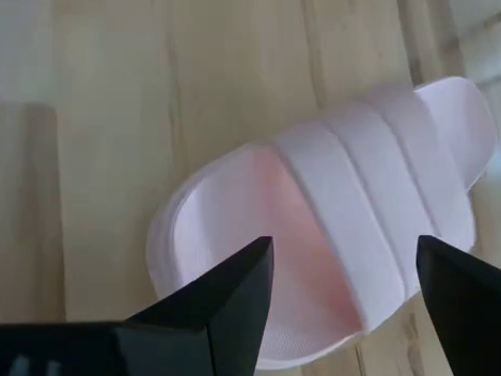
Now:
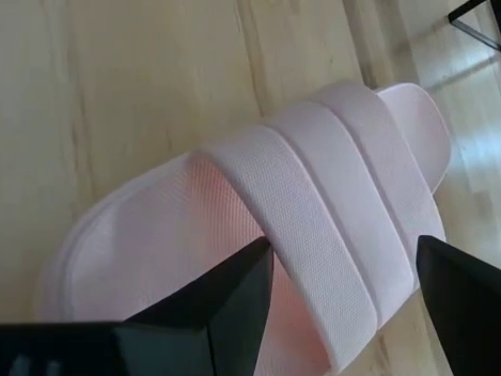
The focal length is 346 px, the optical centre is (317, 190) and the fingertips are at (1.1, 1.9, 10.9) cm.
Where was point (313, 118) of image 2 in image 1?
[360, 116]
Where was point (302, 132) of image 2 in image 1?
[350, 128]
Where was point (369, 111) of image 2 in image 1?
[411, 113]
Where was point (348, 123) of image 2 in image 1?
[391, 123]
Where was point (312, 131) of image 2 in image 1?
[358, 128]
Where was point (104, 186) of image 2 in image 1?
[193, 161]
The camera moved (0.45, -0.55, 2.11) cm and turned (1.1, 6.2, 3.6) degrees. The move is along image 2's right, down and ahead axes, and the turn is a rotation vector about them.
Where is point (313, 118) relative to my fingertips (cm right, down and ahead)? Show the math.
In image 1: (360, 116)
Lens distortion: too large to triangulate
Depth by eye ≈ 11.7 cm
Right of the camera = (x - centre x) * depth / focal length = (313 - 317) * 11.7 / 346 = -0.1 cm
Down from the camera = (y - centre y) * depth / focal length = (118 - 190) * 11.7 / 346 = -2.4 cm
From the fingertips = (right, down, depth) - fingertips = (-0.1, -2.4, 11.7) - (1.1, 1.9, 10.9) = (-1.2, -4.3, 0.8) cm
Would closing now pinch that exact spot? no
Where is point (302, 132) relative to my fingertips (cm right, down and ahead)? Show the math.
In image 1: (350, 128)
Lens distortion: small
Without the rotation = (350, 128) rotated by (-1.1, -6.2, -3.6) degrees = (309, 134)
Disparity in x = 309 - 302 = 7 px, too small to triangulate
Depth by eye ≈ 11.3 cm
Right of the camera = (x - centre x) * depth / focal length = (302 - 317) * 11.3 / 346 = -0.5 cm
Down from the camera = (y - centre y) * depth / focal length = (132 - 190) * 11.3 / 346 = -1.9 cm
From the fingertips = (right, down, depth) - fingertips = (-0.5, -1.9, 11.3) - (1.1, 1.9, 10.9) = (-1.6, -3.8, 0.4) cm
Would closing now pinch that exact spot? no
